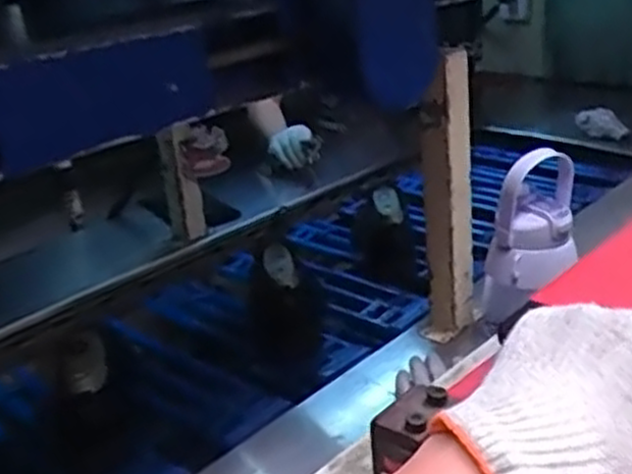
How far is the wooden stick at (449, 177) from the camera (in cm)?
88.9
